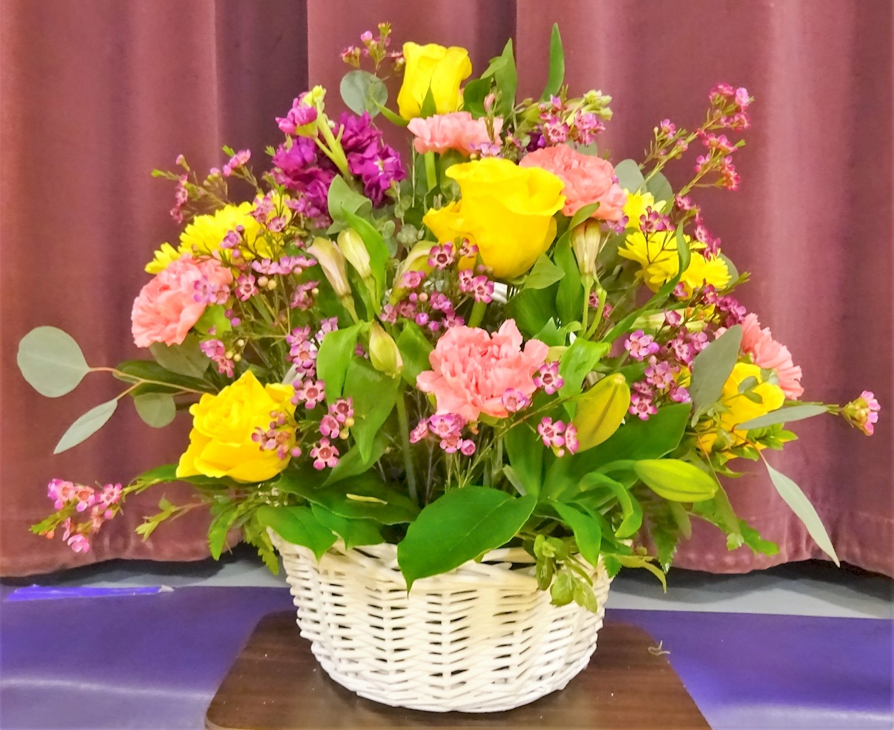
- nearest to cam (the white wicker basket|the pink carnation at column 481, row 370): the pink carnation
- the yellow rose at column 502, row 213 camera range: 21.6 in
- the pink carnation at column 481, row 370 maximum length: 2.9 in
- width of the yellow rose at column 502, row 213 in scene: 2.9 in
